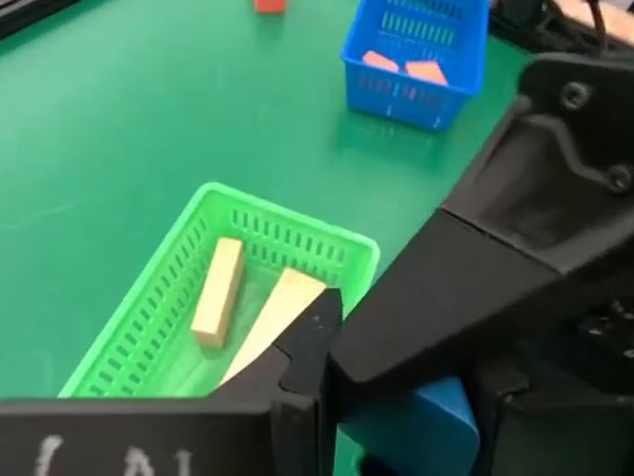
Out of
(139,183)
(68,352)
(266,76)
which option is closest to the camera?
(68,352)

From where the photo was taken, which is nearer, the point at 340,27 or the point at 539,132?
the point at 539,132

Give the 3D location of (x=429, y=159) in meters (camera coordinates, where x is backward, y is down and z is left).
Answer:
(-0.363, -0.067, -0.097)

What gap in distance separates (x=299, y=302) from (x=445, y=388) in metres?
0.20

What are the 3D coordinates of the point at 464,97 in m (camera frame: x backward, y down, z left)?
(-0.332, -0.111, -0.117)

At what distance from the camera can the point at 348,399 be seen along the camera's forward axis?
7.8 centimetres

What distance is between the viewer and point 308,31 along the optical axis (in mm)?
439

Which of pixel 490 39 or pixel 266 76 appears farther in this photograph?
pixel 490 39

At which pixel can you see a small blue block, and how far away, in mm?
(420, 413), 74 mm

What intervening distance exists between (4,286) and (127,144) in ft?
0.43

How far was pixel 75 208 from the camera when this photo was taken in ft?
1.02

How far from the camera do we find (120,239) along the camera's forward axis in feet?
0.98

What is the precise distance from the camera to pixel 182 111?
366 millimetres

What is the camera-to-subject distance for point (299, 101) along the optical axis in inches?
15.15

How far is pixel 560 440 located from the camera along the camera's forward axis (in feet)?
0.15

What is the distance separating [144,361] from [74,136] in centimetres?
20.6

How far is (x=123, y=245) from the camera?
0.978ft

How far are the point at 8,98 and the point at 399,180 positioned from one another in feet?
1.06
